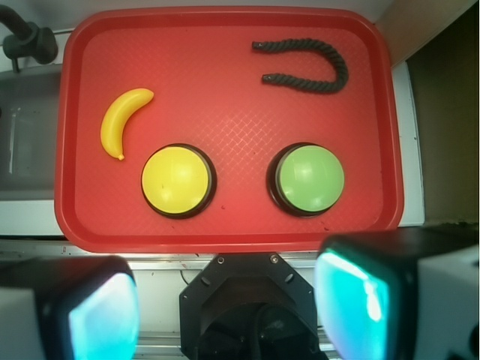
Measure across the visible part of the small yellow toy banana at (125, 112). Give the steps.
Real size ≈ 8.2 cm
Edge pixels: (106, 152), (137, 88)
Size in the image = √((137 - 106)² + (152 - 88)²) = 71 px
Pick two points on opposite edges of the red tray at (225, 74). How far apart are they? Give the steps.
Real size ≈ 40.9 cm
Edge pixels: (58, 132), (397, 126)
Size in the image = √((397 - 58)² + (132 - 126)²) = 339 px
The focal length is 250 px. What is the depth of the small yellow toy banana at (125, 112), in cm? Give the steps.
Depth = focal length × real size / size in the image = 250 × 8.2 / 71 = 28.9 cm
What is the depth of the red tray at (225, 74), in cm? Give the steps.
Depth = focal length × real size / size in the image = 250 × 40.9 / 339 = 30.2 cm
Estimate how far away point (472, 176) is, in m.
0.238
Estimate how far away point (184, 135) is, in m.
0.297
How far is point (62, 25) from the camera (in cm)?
31.3
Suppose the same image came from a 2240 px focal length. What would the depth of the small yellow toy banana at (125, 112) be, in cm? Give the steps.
Depth = focal length × real size / size in the image = 2240 × 8.2 / 71 = 258.7 cm
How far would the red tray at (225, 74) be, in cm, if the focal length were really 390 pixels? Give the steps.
Depth = focal length × real size / size in the image = 390 × 40.9 / 339 = 47.1 cm
